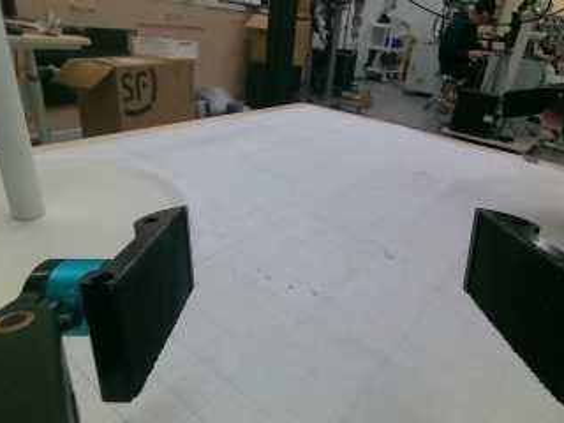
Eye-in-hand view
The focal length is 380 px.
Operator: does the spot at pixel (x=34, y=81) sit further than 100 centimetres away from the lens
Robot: Yes
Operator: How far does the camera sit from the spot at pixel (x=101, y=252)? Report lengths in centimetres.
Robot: 21.8 centimetres
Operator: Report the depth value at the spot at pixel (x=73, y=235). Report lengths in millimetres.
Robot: 231 millimetres
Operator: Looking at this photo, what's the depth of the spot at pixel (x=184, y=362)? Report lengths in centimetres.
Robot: 16.6 centimetres
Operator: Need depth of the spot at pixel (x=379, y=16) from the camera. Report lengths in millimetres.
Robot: 4800 millimetres
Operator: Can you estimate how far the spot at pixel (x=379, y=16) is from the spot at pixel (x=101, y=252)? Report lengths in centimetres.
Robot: 539.4 centimetres
